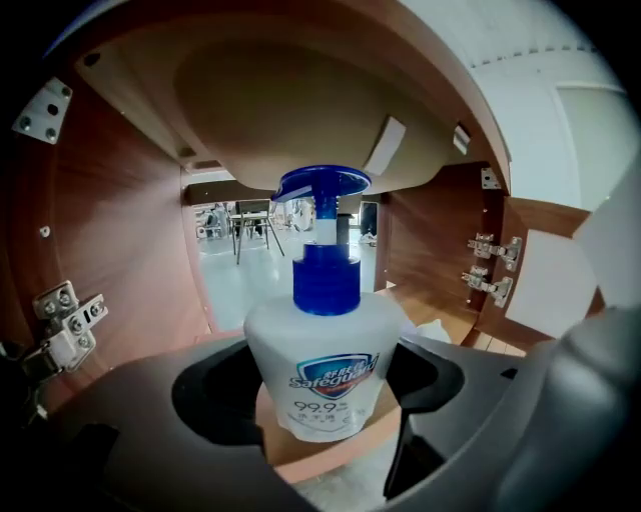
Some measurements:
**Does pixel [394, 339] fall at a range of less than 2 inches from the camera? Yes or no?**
no

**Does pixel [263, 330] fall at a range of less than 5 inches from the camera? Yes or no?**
yes

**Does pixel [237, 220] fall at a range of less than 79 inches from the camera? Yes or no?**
yes

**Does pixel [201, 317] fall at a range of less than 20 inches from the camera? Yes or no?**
yes

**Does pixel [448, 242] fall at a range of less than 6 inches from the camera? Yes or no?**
no

